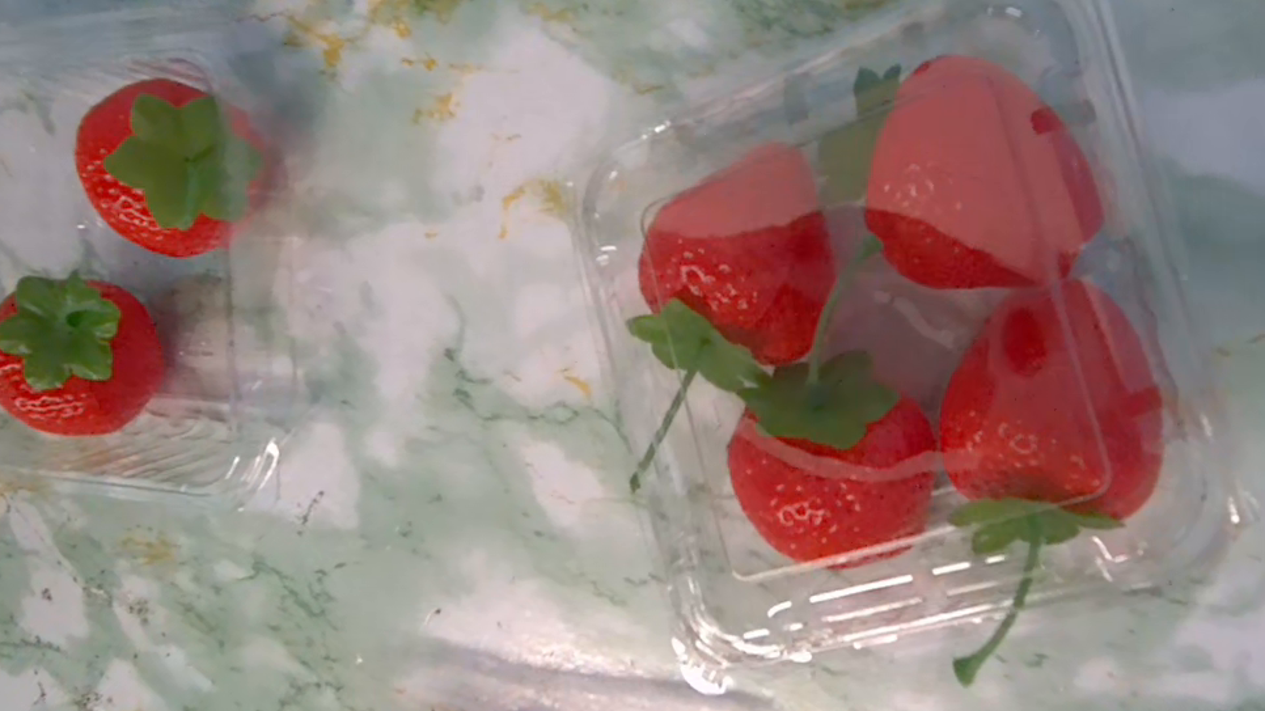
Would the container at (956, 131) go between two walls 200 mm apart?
Yes.
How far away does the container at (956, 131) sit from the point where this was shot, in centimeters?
14.9 cm from the camera.
